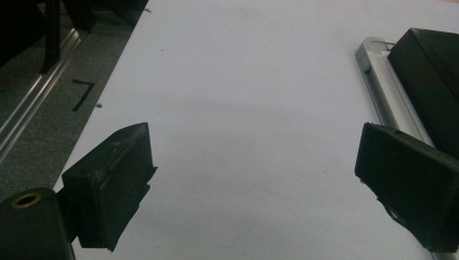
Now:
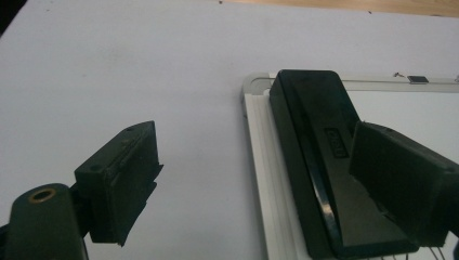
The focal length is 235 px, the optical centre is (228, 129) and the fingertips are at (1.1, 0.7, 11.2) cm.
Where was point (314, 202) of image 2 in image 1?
out of view
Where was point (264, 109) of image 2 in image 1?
[385, 65]
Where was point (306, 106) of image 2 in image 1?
[440, 55]
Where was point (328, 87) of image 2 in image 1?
[455, 44]
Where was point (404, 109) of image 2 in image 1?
out of view
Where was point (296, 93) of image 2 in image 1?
[430, 45]
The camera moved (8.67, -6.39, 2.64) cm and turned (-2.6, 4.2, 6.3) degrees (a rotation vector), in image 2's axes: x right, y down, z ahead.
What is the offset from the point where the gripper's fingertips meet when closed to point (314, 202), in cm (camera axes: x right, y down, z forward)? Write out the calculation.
In image 1: out of view, so can't triangulate
Depth ~ 12.3 cm
Right of the camera = (x - centre x) * depth / focal length = (314 - 228) * 12.3 / 235 = 4.5 cm
Down from the camera = (y - centre y) * depth / focal length = (202 - 129) * 12.3 / 235 = 3.8 cm
From the fingertips = (right, down, depth) - fingertips = (4.5, 3.8, 12.3) - (1.1, 0.7, 11.2) = (3.4, 3.1, 1.1) cm
Between the fingers? no
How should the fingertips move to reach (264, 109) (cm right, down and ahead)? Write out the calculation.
In image 1: (385, 65)
Lens distortion: small
Without the rotation = (385, 65) rotated by (2.6, -4.2, -6.3) degrees = (355, 41)
Parallax in x = 355 - 264 = 91 px
Pixels from centre = 355 - 228 = 127 px
Depth = (focal length * move right - pixels from centre * move ahead) / parallax = (235 * 8.67 - 127 * 2.64) / 91 = (2037.45 - 335.28) / 91 = 1702.17 / 91 = 18.7 cm
Right of the camera = (x - centre x) * depth / focal length = (264 - 228) * 18.7 / 235 = 2.9 cm
Down from the camera = (y - centre y) * depth / focal length = (109 - 129) * 18.7 / 235 = -1.6 cm
From the fingertips = (right, down, depth) - fingertips = (2.9, -1.6, 18.7) - (1.1, 0.7, 11.2) = (1.8, -2.3, 7.5) cm
Between the fingers? no
